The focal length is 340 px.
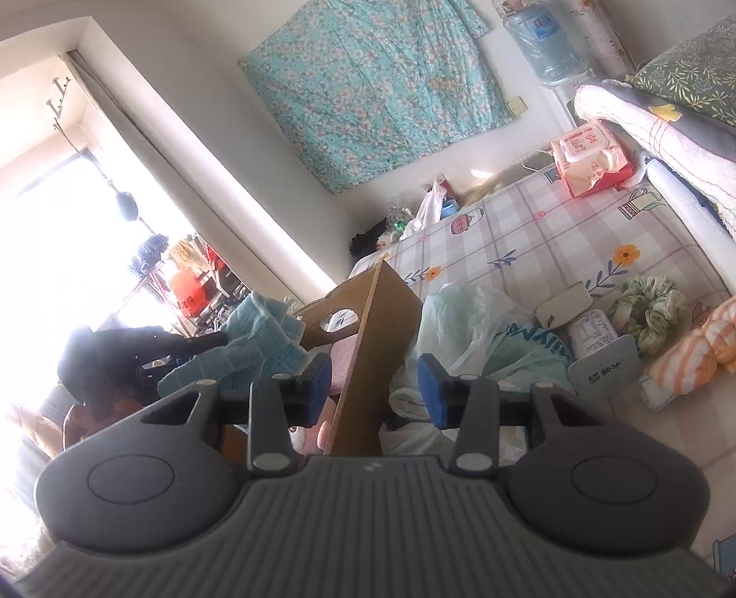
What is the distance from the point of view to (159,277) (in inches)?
100.07

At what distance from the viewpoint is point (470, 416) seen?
7.1cm

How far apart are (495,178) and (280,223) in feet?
4.204

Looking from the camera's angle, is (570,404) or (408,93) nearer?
(570,404)

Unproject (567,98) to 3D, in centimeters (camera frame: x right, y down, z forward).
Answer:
(98.9, -91.9, 136.5)

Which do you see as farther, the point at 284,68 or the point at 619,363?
the point at 284,68

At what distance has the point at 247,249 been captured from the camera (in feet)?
6.391

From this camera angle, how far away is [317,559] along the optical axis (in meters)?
0.035

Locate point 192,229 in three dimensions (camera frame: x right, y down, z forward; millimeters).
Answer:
(-1018, -283, 1747)

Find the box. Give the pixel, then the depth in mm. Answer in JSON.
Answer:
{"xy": [372, 331], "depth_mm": 409}

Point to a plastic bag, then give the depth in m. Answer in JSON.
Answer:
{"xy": [482, 331], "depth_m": 0.295}

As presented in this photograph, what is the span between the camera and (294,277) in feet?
6.652

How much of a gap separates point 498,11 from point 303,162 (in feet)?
5.085

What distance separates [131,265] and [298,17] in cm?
208.9

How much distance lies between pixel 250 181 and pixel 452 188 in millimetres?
1224

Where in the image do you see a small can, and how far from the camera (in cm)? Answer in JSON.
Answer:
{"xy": [593, 329], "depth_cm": 26.1}

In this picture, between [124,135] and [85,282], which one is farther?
[85,282]

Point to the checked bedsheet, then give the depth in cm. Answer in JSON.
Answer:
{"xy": [553, 240], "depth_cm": 46.4}

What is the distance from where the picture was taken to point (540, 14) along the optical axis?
113.2cm

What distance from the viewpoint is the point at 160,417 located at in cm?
6.6

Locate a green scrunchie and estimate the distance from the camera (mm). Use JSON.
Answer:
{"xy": [649, 312], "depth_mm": 240}

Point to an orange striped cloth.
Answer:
(690, 349)

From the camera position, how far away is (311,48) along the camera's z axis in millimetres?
1690
